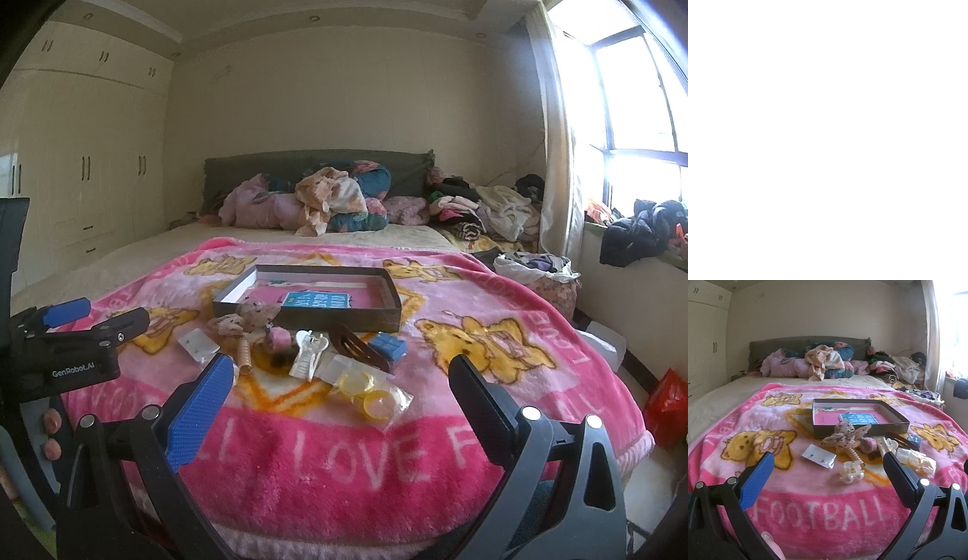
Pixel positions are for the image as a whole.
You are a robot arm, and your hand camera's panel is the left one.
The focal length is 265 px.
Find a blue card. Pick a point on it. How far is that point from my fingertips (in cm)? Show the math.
Where the fingertips would meet: pixel (343, 355), depth ≈ 12.9 cm
Blue card: pixel (316, 299), depth ≈ 49.6 cm
Ahead = object depth - fingertip depth = 49.6 - 12.9 = 36.7 cm
Right of the fingertips ≈ -4.8 cm
Down from the fingertips ≈ -0.6 cm
Straight-line distance = √(ahead² + right² + down²) = √(36.7² + (-4.8)² + (-0.6)²) = 37.0 cm
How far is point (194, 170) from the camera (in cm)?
236.6
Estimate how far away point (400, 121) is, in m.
2.088
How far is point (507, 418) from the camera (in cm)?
6.2
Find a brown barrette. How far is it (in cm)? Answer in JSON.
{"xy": [361, 349], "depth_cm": 31.6}
